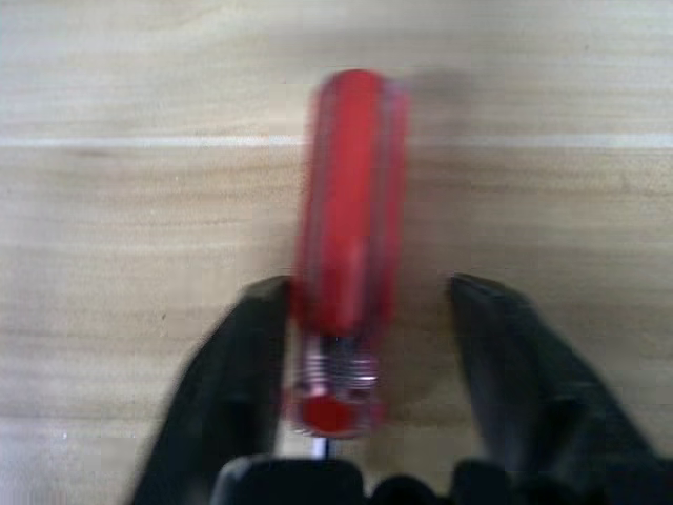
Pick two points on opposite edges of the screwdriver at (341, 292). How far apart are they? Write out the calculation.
Actual size: about 8.7 cm
Edges: (325, 436), (368, 71)
Apparent size = sqrt((368 - 325)^2 + (436 - 71)^2) = 368 px
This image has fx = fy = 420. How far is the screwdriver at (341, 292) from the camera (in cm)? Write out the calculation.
Distance = focal length * actual size / apparent size = 420 * 8.7 / 368 = 9.9 cm
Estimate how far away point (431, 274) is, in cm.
11.3
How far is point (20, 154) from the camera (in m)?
0.135
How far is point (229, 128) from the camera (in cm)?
13.1
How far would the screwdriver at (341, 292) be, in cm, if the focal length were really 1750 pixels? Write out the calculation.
Distance = focal length * actual size / apparent size = 1750 * 8.7 / 368 = 41.4 cm
